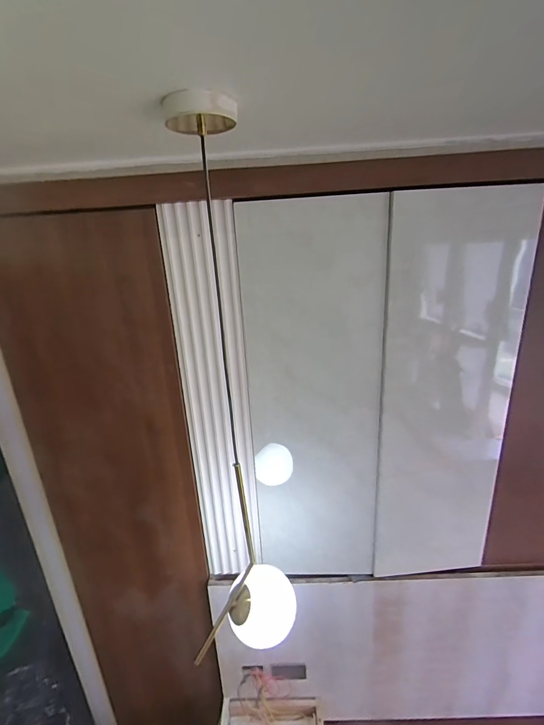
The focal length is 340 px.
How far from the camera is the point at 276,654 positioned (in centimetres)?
119.8

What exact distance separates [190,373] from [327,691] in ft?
4.33

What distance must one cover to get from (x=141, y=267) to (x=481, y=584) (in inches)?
54.17

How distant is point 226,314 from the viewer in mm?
838

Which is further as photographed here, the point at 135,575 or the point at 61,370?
the point at 135,575

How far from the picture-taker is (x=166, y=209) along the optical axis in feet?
2.50

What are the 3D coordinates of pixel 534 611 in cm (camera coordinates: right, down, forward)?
(90.5, 86.0, 118.0)

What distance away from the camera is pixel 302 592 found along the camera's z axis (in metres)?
1.11

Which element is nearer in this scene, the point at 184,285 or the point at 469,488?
the point at 184,285

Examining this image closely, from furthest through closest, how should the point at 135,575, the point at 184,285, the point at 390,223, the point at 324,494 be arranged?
the point at 135,575, the point at 324,494, the point at 184,285, the point at 390,223

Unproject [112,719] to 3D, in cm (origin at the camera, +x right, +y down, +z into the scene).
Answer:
(-62.7, 140.7, 134.9)

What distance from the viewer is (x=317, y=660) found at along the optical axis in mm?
1212

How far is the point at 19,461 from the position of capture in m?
0.94

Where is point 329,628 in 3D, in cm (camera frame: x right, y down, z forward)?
(20.2, 93.3, 119.7)

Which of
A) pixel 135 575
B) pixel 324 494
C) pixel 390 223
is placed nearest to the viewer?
pixel 390 223

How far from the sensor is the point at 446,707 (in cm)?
135.1

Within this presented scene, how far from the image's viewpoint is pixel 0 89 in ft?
2.20

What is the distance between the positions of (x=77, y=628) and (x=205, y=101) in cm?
155.6

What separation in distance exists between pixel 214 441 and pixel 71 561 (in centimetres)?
65.1

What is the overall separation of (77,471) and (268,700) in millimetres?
1009

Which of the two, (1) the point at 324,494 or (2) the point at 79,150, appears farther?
(1) the point at 324,494

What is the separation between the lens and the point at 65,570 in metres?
1.09

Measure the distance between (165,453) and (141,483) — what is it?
0.14m
